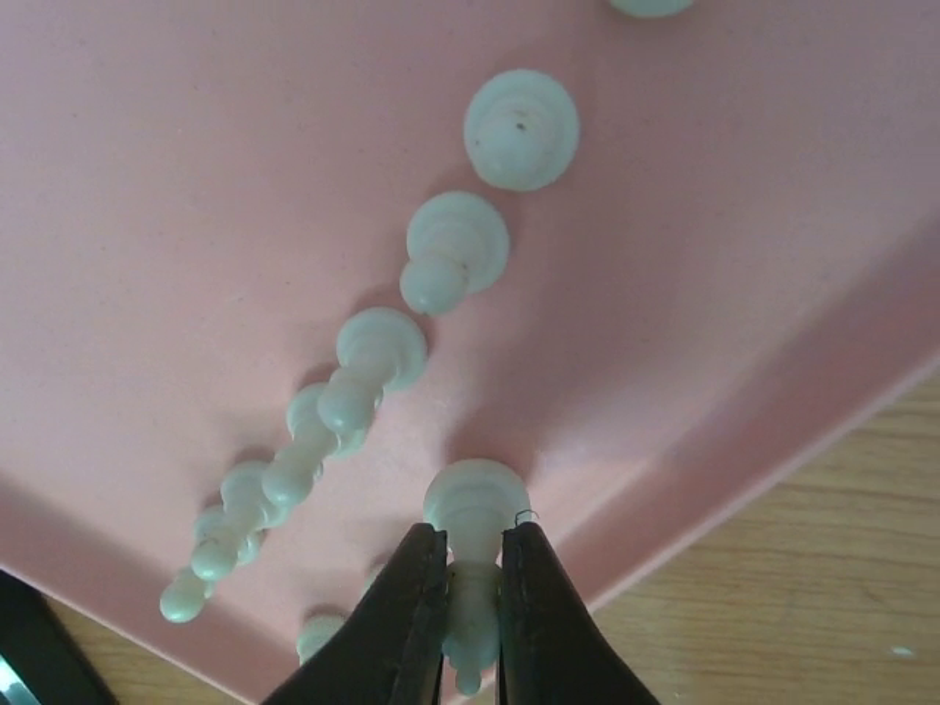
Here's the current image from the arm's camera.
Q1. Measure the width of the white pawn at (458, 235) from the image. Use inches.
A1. 0.6 inches

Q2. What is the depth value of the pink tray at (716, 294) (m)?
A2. 0.089 metres

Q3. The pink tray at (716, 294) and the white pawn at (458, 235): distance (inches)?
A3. 1.6 inches

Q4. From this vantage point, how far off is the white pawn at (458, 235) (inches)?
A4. 3.2 inches

